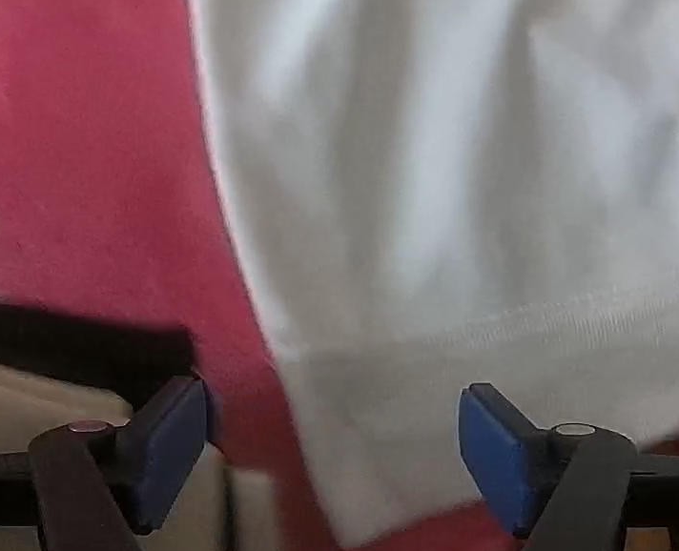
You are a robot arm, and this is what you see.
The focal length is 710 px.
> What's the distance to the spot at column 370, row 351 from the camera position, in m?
0.221 meters
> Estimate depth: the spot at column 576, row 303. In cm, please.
23.5 centimeters
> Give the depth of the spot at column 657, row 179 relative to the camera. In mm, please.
255 millimeters
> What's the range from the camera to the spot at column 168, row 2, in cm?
25.7 centimeters
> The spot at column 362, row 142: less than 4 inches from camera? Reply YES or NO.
NO
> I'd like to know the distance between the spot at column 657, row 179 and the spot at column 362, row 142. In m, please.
0.116 meters
